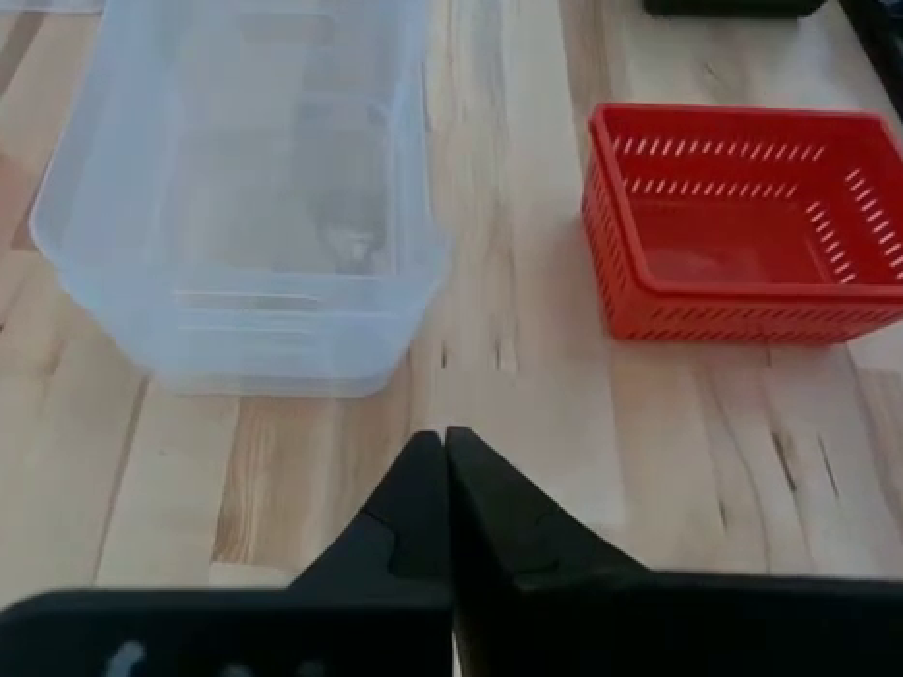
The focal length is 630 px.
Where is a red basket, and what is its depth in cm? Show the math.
Position in the image: (770, 238)
Endpoints: (778, 340), (784, 110)
Apparent size = sqrt((784 - 778)^2 + (340 - 110)^2) = 230 px
Physical size ≈ 11.8 cm
Distance from the camera = focal length * physical size / apparent size = 630 * 11.8 / 230 = 32.3 cm
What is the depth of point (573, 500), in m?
0.278
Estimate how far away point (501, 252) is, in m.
0.343
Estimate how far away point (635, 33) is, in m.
0.447
